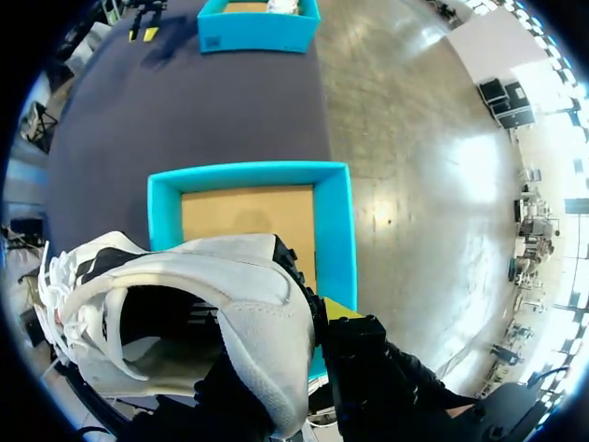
1. Judging by depth only, is point 418,197 nearer to the viewer than point 304,69? Yes or no?
No.
2. What's the range from the camera to point 368,231? Reply in plain English.
About 138.5 centimetres.
3. Which is closest to the camera between point 243,119 and point 423,216? Reply in plain English.
Point 243,119.
4. How far away does point 325,221 sit from the point where this was shot? Reply in plain English.
About 36.8 centimetres from the camera.
5. What distance separates point 304,69 from point 368,231? Reply in plain English.
Looks like 120.7 centimetres.
6. Need depth of point 209,211 from the camera. Reply in plain English.
I'd say 36.7 centimetres.
